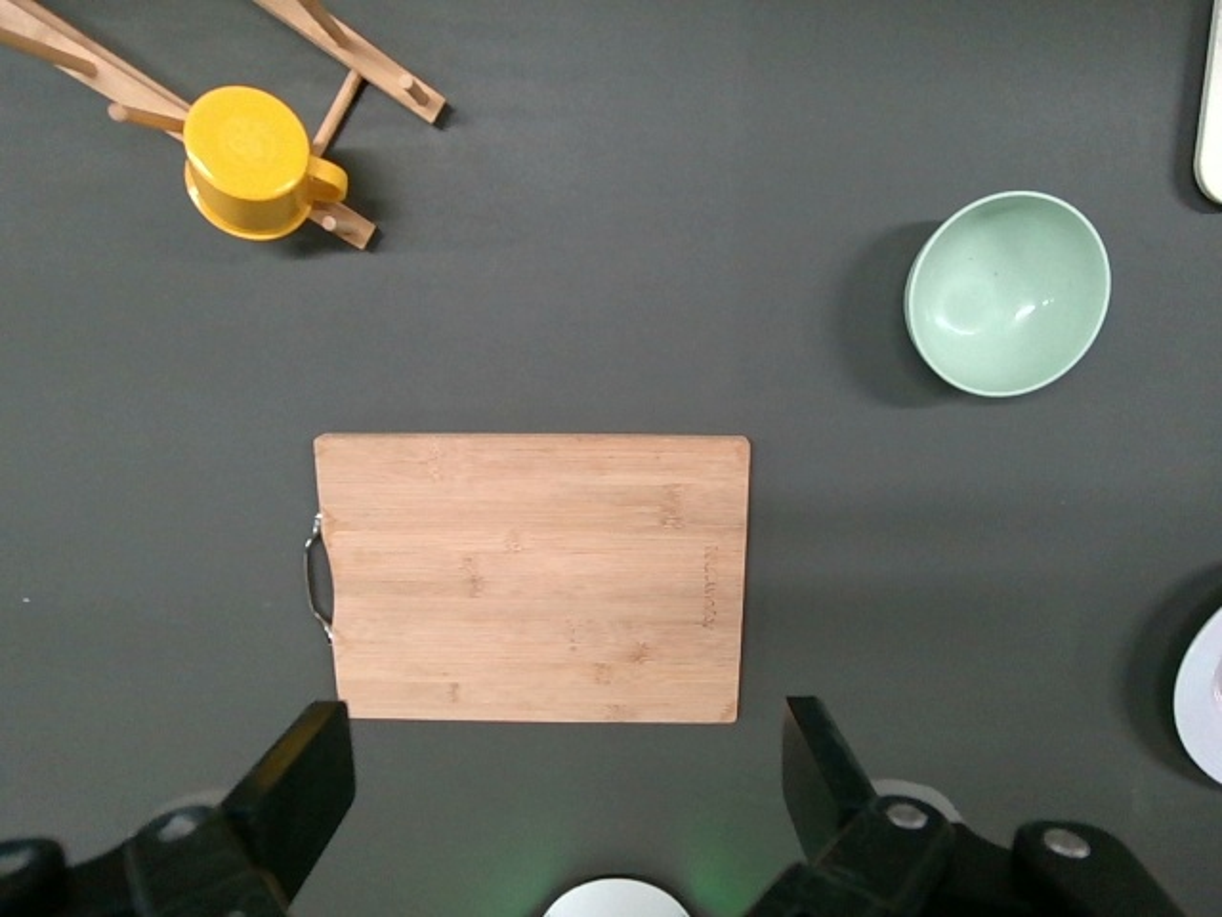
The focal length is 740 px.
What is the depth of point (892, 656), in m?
0.610
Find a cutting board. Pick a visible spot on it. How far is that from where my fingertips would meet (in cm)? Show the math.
Where the fingertips would meet: pixel (570, 746), depth ~ 16.4 cm
Cutting board: pixel (524, 577), depth ~ 58.9 cm
Ahead = object depth - fingertip depth = 58.9 - 16.4 = 42.5 cm
Right of the fingertips ~ -6.3 cm
Down from the fingertips ~ 2.6 cm
Distance = sqrt(ahead**2 + right**2 + down**2) = sqrt(42.5**2 + (-6.3)**2 + 2.6**2) = 43.0 cm
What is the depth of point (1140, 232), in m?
0.535
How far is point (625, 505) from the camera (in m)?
0.573
